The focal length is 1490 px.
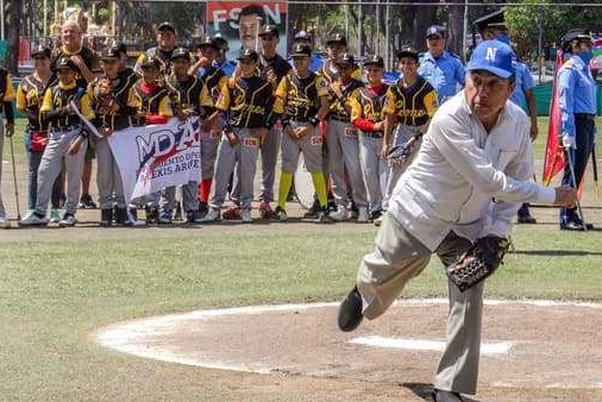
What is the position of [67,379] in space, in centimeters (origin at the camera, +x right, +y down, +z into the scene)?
(-132, 102, 841)

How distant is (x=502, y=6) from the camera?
1500 inches

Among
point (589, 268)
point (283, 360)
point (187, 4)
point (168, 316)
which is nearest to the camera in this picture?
point (283, 360)

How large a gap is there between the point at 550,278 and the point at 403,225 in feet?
17.1

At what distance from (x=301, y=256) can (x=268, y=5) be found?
20.4 meters

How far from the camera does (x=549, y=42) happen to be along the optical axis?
135 ft

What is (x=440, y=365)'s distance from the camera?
7863 millimetres

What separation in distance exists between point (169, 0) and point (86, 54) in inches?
723

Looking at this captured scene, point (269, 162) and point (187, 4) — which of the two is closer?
point (269, 162)

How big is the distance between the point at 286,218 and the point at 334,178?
29.6 inches

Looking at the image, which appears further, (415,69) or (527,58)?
(527,58)

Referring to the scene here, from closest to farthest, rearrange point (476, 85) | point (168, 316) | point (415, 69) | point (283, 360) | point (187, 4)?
point (476, 85)
point (283, 360)
point (168, 316)
point (415, 69)
point (187, 4)

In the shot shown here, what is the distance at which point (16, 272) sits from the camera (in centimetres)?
1286

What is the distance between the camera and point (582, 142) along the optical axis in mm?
17060

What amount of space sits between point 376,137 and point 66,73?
3580 mm

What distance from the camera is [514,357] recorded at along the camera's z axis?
9398 mm

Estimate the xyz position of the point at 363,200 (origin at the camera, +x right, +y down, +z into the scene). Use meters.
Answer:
(0.74, -0.01, 17.78)

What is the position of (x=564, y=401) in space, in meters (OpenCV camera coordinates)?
(1.41, 1.07, 8.08)

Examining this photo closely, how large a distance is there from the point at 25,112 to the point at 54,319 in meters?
6.60

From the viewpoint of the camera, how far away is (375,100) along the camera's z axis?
1701cm

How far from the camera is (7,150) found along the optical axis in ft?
93.7

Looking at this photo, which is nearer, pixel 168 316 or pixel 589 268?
pixel 168 316

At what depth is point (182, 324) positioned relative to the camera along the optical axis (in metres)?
10.6
